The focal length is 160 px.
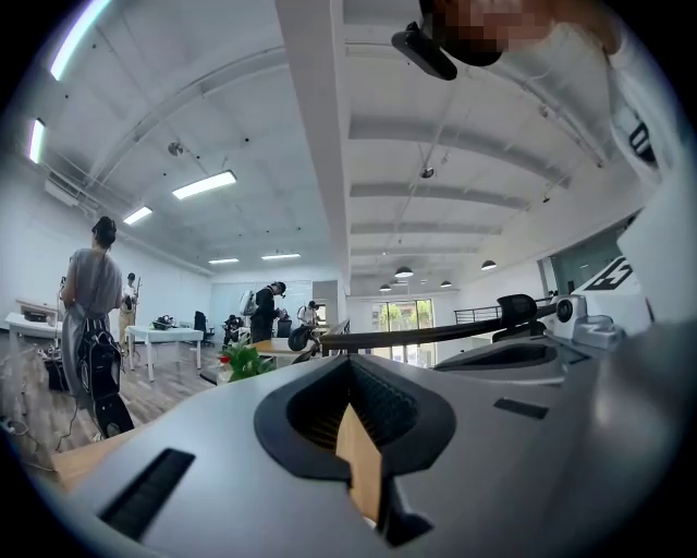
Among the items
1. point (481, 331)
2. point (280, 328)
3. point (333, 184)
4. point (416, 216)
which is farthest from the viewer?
point (280, 328)

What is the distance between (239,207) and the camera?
11.217 feet

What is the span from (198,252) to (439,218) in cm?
817.1

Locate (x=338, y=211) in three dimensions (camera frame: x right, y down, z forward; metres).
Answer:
(-0.096, -0.663, 1.659)

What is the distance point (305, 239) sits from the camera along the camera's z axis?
5526 millimetres

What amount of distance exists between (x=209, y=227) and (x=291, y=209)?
267.9 centimetres

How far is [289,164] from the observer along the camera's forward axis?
251.4 centimetres

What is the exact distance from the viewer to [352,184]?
3.303 m

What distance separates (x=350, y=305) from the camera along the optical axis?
19.376 feet

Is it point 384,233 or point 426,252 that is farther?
point 426,252

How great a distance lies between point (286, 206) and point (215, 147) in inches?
79.68

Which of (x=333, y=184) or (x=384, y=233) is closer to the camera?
(x=333, y=184)

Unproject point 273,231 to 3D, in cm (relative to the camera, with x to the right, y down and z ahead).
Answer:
(-225.6, -134.0, 472.6)

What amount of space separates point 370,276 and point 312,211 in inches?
131.90

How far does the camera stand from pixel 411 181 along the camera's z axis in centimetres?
316.4

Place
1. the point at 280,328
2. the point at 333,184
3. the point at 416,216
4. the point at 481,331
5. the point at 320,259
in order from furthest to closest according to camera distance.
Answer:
1. the point at 320,259
2. the point at 280,328
3. the point at 416,216
4. the point at 333,184
5. the point at 481,331

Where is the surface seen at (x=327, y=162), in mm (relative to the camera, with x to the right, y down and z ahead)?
(-144, -809, 1046)

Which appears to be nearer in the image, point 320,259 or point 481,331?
point 481,331

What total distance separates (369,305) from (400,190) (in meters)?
3.982

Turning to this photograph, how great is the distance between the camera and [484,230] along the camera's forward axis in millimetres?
4677

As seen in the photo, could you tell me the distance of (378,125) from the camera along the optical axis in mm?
1931

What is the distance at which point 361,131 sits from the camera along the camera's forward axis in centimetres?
196.6

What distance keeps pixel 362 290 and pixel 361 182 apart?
151.65 inches
